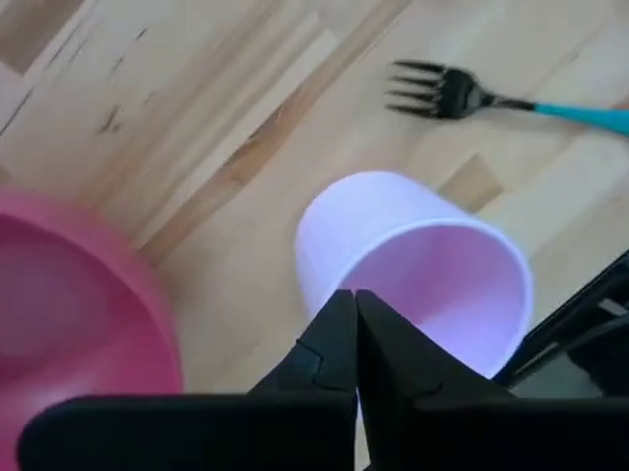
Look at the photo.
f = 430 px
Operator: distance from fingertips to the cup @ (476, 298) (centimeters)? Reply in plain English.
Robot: Roughly 10.3 centimetres.
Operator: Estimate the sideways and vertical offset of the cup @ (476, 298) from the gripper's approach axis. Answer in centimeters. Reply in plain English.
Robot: It's 6.1 centimetres to the right and 3.6 centimetres down.
